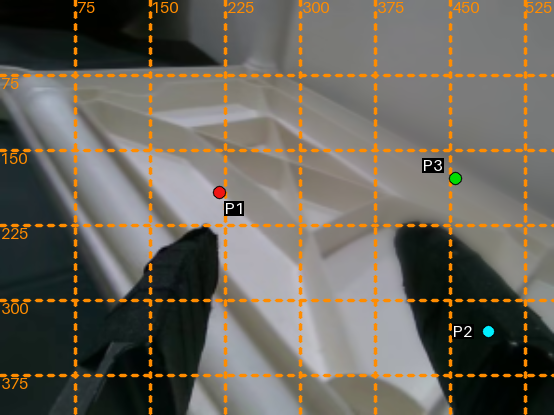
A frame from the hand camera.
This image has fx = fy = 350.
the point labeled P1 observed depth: 28.1 cm
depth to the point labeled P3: 35.1 cm
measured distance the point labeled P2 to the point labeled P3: 32.6 cm
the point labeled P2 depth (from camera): 6.1 cm
